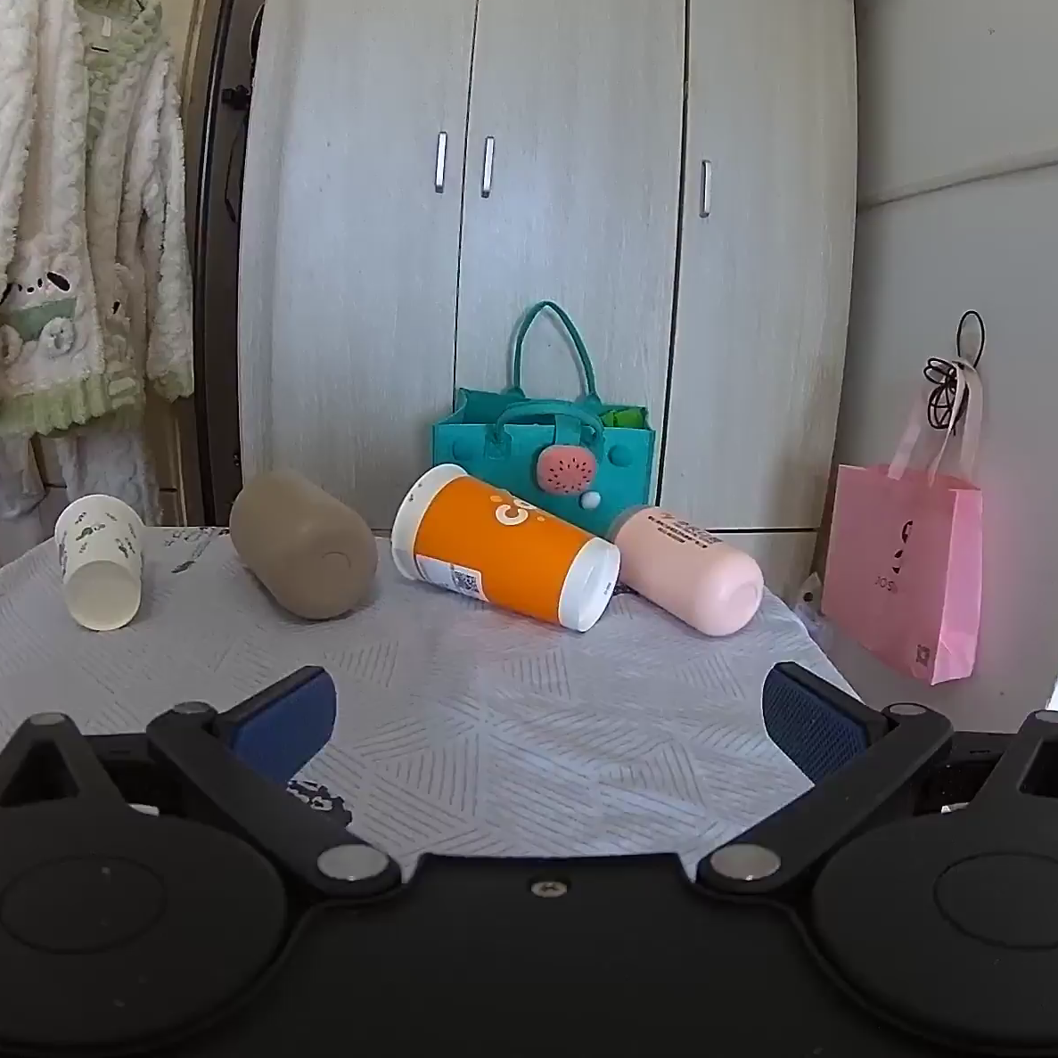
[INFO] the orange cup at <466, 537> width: 6.9 cm
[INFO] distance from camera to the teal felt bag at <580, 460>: 86.4 cm
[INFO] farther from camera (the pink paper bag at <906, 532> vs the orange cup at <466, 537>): the pink paper bag
